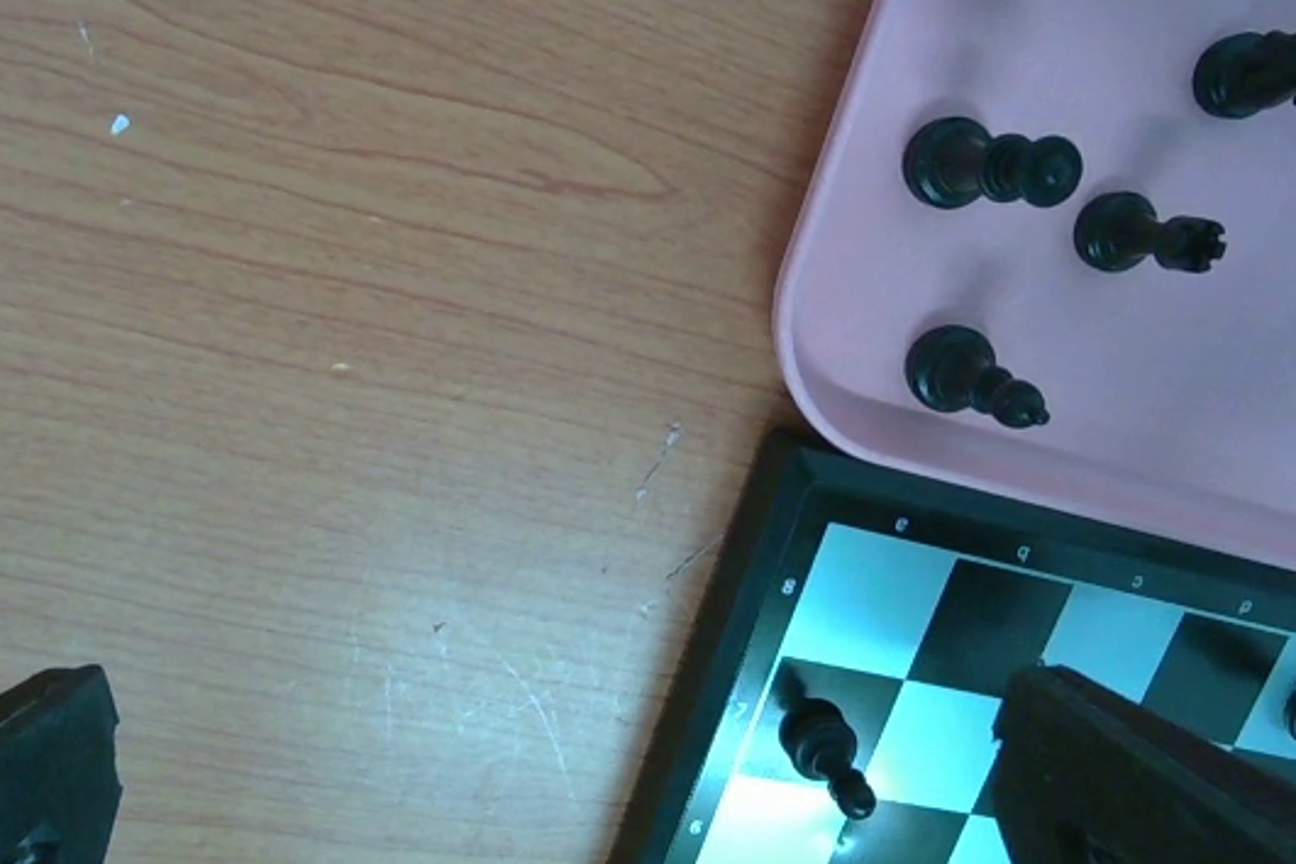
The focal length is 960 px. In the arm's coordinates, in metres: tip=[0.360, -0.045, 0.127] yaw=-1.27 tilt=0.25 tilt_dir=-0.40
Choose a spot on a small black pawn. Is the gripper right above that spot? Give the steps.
Small black pawn: at (953, 364)
Spot straight below the gripper: (471, 416)
Gap right in the picture: about 0.104 m
Gap up in the picture: about 0.010 m
Picture right, in the arm's axes = (cos(yaw), sin(yaw)) = (cos(-1.27), sin(-1.27)) = (0.296, -0.955)
Picture up, in the arm's axes = (-sin(yaw), cos(yaw)) = (0.955, 0.296)
Move = gap right * picture right + gap up * picture up = 0.104 * (0.296, -0.955) + 0.010 * (0.955, 0.296) = (0.040, -0.096) m
Target = tip + move = (0.360, -0.045) + (0.040, -0.096) = (0.400, -0.141) m
Distance to move = sqrt(0.040^2 + (-0.096)^2) = 0.104 m
Lined up (within 0.02 m)? 0.104 >= 0.02, so no
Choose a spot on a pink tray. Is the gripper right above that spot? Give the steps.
Pink tray: at (1189, 389)
Spot straight below the gripper: (471, 416)
Gap right in the picture: about 0.170 m
Gap up in the picture: about -0.001 m
Picture right, in the arm's axes = (cos(yaw), sin(yaw)) = (cos(-1.27), sin(-1.27)) = (0.296, -0.955)
Picture up, in the arm's axes = (-sin(yaw), cos(yaw)) = (0.955, 0.296)
Move = gap right * picture right + gap up * picture up = 0.170 * (0.296, -0.955) + (-0.001) * (0.955, 0.296) = (0.049, -0.163) m
Target = tip + move = (0.360, -0.045) + (0.049, -0.163) = (0.409, -0.208) m
Distance to move = sqrt(0.049^2 + (-0.163)^2) = 0.170 m
Lined up (within 0.02 m)? 0.170 >= 0.02, so no
